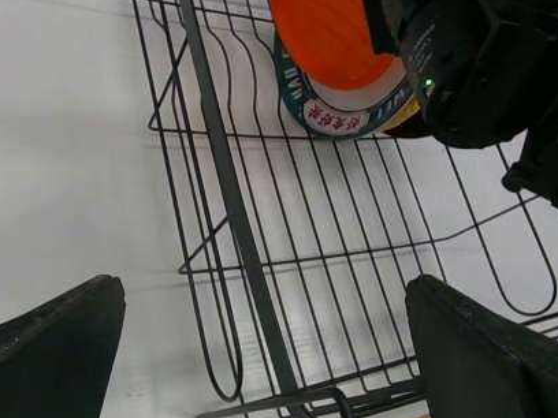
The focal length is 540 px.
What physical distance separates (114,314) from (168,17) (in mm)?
415

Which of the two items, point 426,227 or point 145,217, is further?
point 426,227

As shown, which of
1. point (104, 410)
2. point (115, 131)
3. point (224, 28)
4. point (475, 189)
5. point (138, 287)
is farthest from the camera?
point (475, 189)

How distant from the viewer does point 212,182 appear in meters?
0.447

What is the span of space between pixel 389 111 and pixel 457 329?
34.6 centimetres

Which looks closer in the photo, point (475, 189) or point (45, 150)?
point (45, 150)

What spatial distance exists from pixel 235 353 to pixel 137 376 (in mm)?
74

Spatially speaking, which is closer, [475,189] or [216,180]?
[216,180]

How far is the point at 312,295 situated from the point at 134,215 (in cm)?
16.0

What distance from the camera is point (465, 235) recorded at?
576mm

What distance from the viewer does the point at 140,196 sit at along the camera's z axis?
0.410 metres

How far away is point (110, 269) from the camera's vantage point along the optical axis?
0.375m

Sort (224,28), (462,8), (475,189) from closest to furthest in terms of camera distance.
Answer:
(462,8) < (224,28) < (475,189)

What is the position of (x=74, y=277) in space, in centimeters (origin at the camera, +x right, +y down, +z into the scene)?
(-13.8, 4.7, 36.1)

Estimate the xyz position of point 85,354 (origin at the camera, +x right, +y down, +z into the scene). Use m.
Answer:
(-0.044, 0.033, 0.121)

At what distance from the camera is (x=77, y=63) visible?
16.95 inches

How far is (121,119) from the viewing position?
42.9 centimetres

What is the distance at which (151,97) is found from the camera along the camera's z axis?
1.482 ft

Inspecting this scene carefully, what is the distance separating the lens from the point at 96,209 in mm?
388

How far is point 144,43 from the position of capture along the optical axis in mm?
469

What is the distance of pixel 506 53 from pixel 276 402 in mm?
179

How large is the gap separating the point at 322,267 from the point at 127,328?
0.578 feet

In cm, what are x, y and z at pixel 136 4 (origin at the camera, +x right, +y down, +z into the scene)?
(-12.8, -18.3, 48.3)
